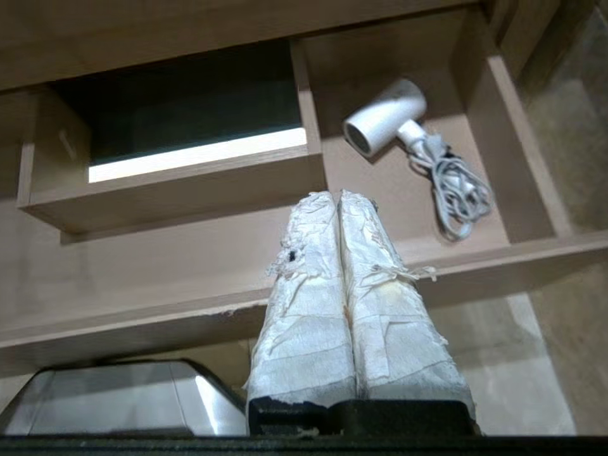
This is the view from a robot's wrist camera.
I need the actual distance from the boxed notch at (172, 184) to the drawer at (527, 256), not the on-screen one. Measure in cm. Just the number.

42.5

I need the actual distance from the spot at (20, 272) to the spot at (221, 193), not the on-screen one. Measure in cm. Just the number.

34.0

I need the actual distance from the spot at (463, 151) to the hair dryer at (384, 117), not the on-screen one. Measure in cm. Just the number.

13.9

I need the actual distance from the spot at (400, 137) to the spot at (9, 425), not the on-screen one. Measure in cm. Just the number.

70.1

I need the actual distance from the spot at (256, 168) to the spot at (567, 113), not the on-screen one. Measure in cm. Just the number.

44.8

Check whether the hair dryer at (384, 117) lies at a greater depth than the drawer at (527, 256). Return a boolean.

True

